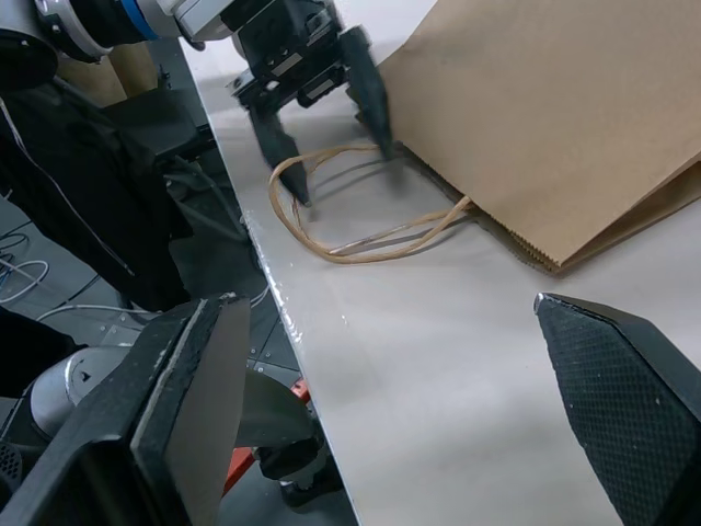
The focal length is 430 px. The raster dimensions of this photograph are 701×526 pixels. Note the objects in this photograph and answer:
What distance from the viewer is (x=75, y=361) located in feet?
1.209

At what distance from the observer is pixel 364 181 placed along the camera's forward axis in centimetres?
26.6

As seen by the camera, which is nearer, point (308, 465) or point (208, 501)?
point (208, 501)

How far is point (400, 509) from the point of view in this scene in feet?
0.477

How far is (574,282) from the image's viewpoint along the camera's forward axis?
189mm

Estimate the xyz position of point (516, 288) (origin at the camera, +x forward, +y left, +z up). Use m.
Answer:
(0.195, -0.078, -0.012)

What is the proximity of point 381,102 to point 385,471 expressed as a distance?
17.5cm

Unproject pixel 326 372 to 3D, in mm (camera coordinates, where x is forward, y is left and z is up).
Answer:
(188, 8, -48)

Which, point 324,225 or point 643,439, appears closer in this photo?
point 643,439

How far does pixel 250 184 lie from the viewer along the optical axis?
0.279m

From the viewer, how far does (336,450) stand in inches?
6.49

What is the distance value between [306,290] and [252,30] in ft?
0.491

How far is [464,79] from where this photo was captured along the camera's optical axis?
0.838 ft

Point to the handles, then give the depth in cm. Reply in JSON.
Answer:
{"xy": [376, 239], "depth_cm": 23.4}

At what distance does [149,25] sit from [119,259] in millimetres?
815

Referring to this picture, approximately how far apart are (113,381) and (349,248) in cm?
17.7

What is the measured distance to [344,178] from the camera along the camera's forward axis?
271 mm

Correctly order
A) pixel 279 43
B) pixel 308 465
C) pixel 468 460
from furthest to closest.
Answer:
pixel 308 465 > pixel 279 43 > pixel 468 460
